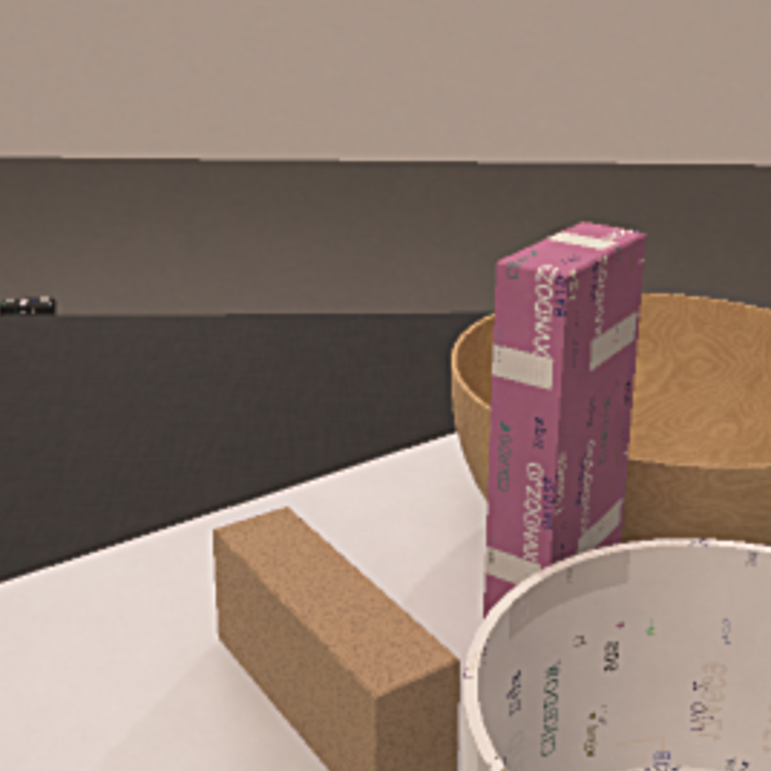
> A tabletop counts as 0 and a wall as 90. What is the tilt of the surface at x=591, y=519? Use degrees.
90°.
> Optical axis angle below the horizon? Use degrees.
24°.
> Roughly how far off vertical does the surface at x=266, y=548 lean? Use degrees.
90°.
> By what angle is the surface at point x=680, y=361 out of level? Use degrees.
75°.
